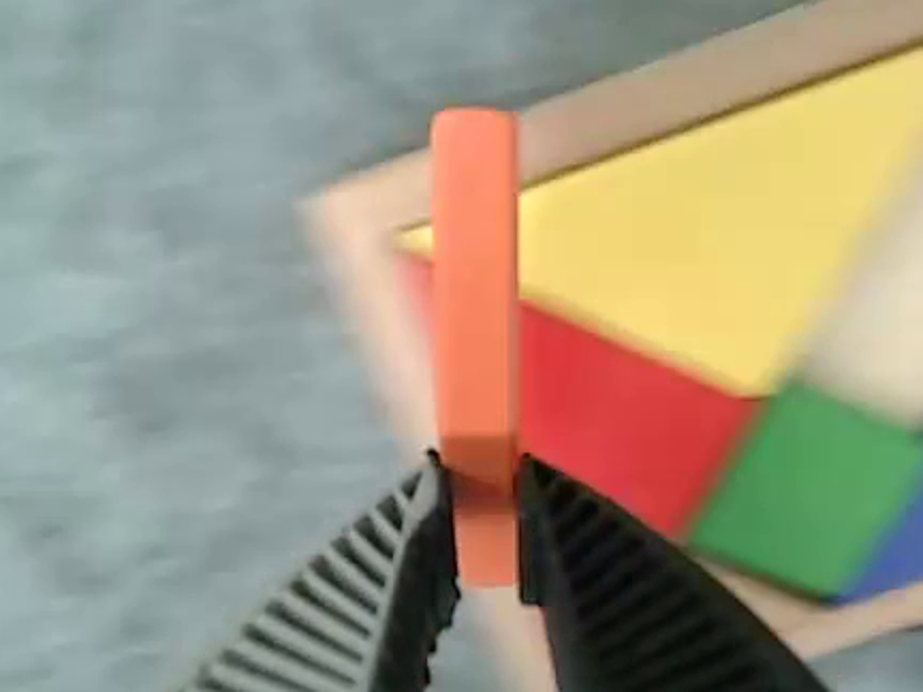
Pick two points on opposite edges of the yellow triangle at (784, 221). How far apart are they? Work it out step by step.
Physical size ≈ 3.9 cm
Endpoints: (743, 109), (819, 316)
Size in pixels = √((819 - 743)² + (316 - 109)²) = 221 px
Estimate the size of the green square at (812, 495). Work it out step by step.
Physical size ≈ 3.8 cm
Endpoints: (771, 578), (856, 408)
Size in pixels = √((856 - 771)² + (578 - 408)²) = 190 px
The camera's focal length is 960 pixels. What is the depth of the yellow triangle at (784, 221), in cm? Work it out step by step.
Distance = focal length × physical size / size in pixels = 960 × 3.9 / 221 = 16.9 cm
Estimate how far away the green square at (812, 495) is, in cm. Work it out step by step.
Distance = focal length × physical size / size in pixels = 960 × 3.8 / 190 = 19.2 cm
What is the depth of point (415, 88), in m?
0.161
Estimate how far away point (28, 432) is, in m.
0.181
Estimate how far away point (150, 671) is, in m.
0.199
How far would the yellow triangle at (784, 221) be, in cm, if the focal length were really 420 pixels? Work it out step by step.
Distance = focal length × physical size / size in pixels = 420 × 3.9 / 221 = 7.4 cm
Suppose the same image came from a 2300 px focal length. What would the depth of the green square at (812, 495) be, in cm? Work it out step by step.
Distance = focal length × physical size / size in pixels = 2300 × 3.8 / 190 = 46.0 cm
